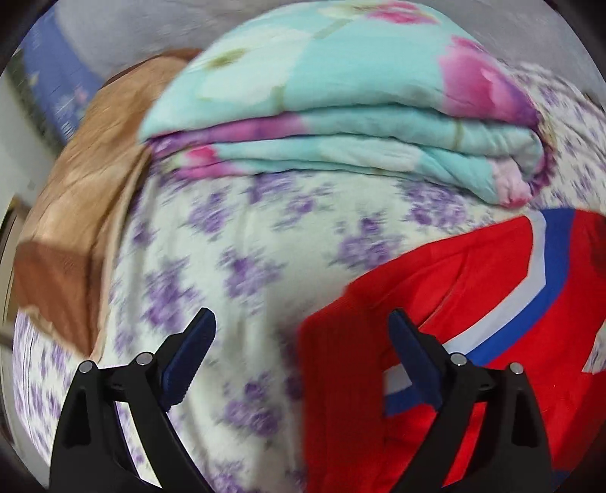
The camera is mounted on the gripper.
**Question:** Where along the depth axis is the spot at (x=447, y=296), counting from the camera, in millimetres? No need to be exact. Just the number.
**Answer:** 133

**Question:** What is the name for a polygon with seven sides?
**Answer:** A heptagon

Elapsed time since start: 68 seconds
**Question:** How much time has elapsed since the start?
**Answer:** 68 seconds

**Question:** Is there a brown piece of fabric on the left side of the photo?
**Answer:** Yes, a brown piece of fabric is on the left side.

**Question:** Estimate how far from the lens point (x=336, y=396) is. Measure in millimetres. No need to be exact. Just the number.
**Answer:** 115

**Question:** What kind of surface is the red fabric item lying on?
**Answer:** A white cloth with purple flowers

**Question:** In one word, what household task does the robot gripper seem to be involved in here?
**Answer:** Folding

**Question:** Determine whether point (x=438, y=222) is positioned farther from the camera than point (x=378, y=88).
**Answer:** Yep

